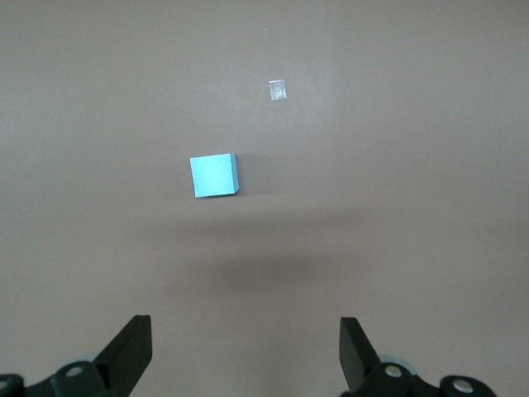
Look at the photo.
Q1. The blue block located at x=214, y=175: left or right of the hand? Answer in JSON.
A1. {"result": "left"}

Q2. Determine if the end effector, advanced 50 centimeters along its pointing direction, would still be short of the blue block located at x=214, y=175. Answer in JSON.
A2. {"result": false}

